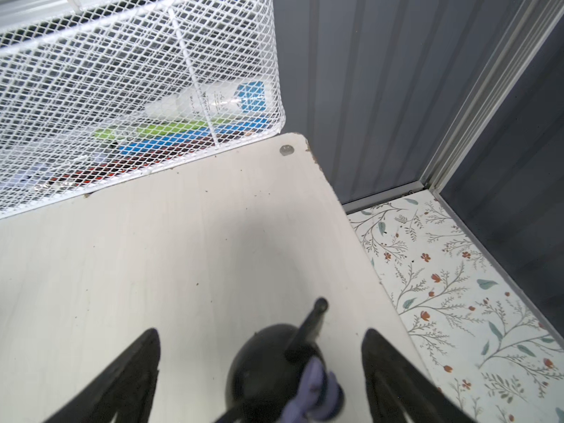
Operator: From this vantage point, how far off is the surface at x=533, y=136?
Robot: Around 41 cm
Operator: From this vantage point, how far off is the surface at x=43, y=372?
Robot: Around 12 cm
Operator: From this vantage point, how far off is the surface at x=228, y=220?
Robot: Around 17 cm
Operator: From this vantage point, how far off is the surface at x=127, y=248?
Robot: Around 16 cm
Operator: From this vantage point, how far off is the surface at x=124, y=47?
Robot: Around 13 cm
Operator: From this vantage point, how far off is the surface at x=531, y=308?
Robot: Around 46 cm
